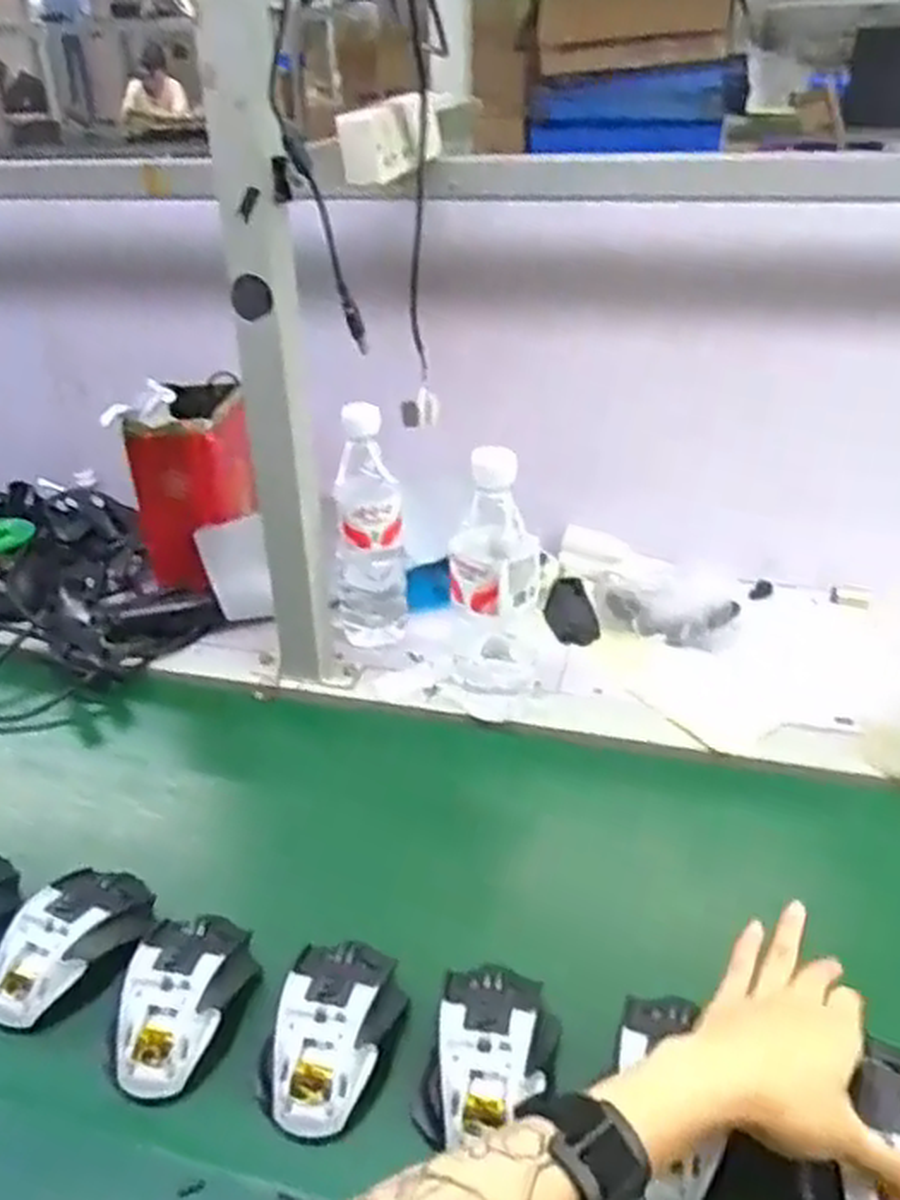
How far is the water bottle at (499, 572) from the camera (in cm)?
78.1
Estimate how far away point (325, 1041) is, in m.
0.54
